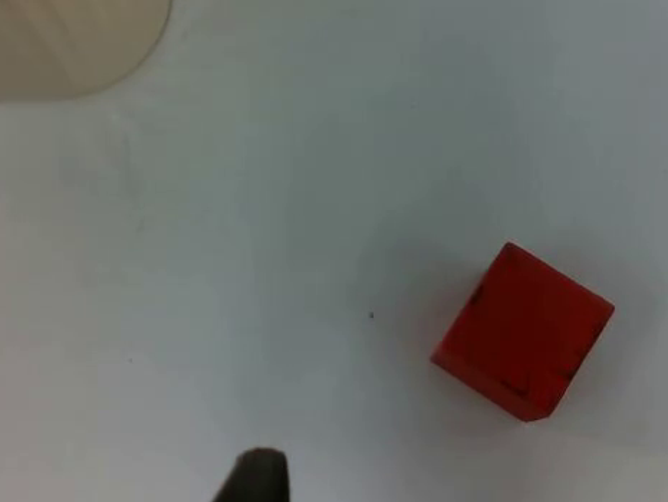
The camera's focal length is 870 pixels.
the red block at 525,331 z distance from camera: 34 centimetres
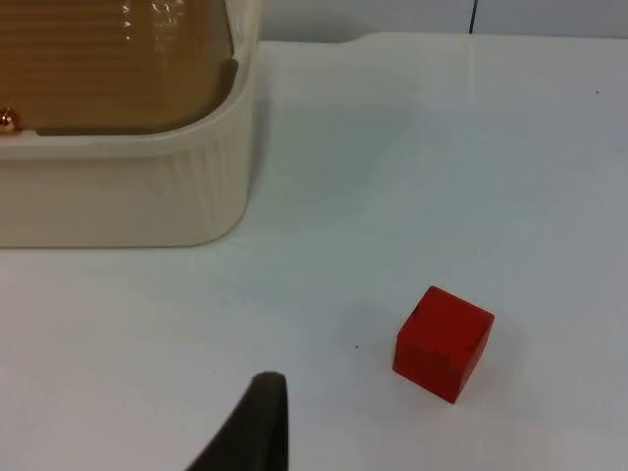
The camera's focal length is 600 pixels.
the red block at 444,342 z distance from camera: 40 centimetres
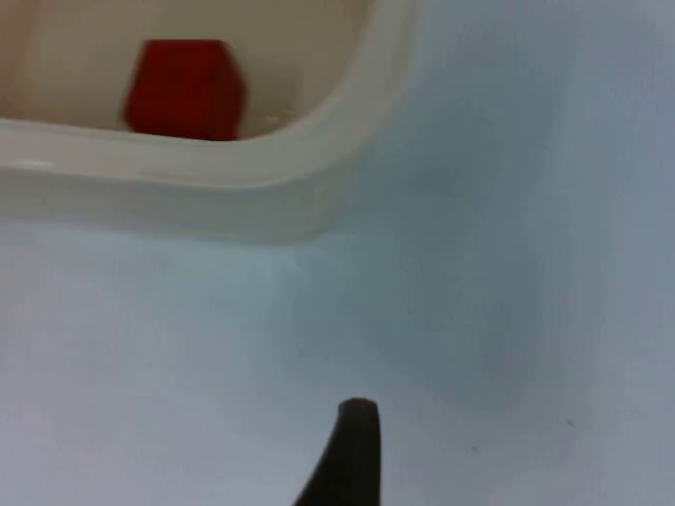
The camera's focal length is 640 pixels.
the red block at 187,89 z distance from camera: 38 centimetres
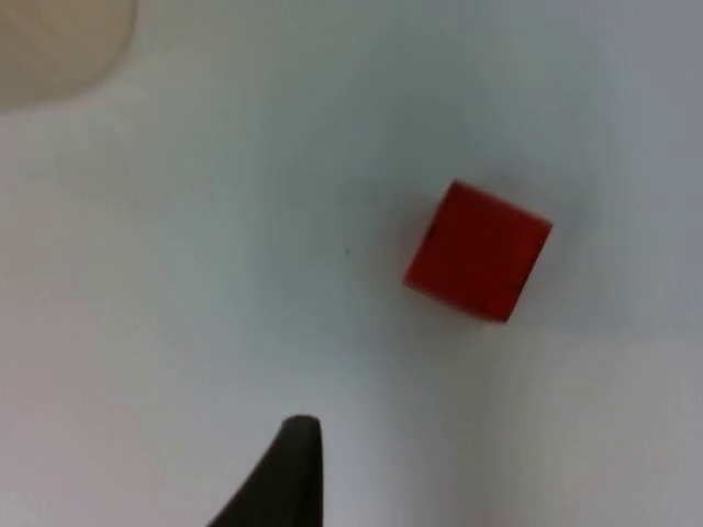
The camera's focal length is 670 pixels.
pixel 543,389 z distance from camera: 34 centimetres
